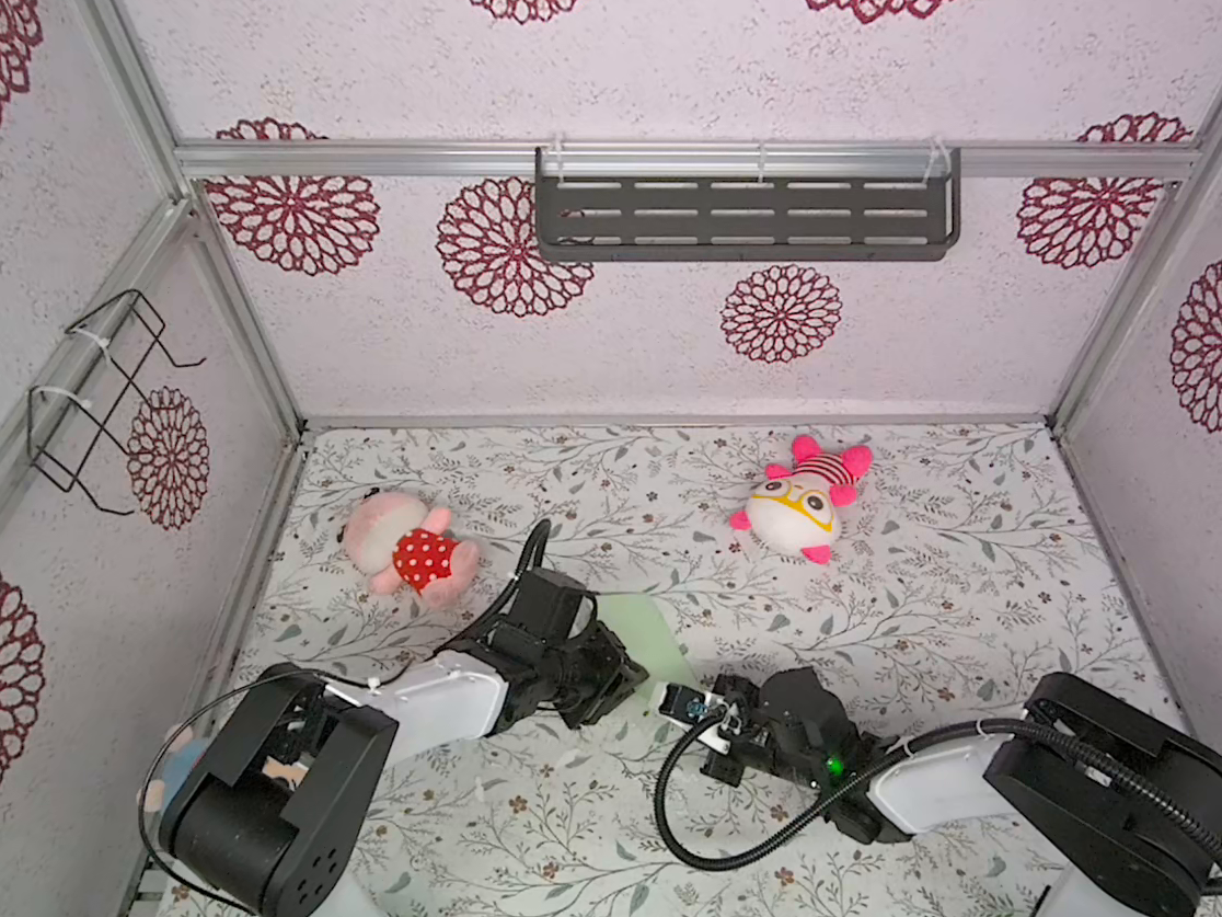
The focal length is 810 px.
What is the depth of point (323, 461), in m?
1.197
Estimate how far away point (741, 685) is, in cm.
81.6
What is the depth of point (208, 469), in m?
1.061
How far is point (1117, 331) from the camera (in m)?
1.130
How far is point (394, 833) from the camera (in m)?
0.855
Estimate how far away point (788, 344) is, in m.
1.199
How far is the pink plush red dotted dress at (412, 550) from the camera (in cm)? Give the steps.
Endpoints: (396, 598), (427, 503)
Physical size: about 12.5 cm
Apparent size = sqrt((427 - 396)^2 + (598 - 503)^2) = 100 px
Depth = focal length * physical size / apparent size = 810 * 12.5 / 100 = 101.2 cm
